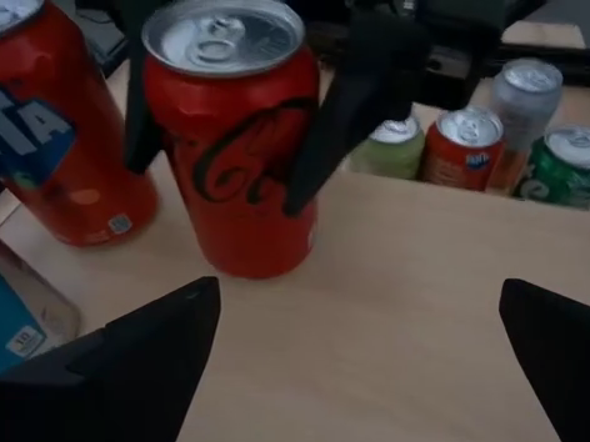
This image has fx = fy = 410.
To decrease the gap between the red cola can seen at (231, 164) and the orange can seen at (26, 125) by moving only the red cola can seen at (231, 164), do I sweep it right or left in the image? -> left
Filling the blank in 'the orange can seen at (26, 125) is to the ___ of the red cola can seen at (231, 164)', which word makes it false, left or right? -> right
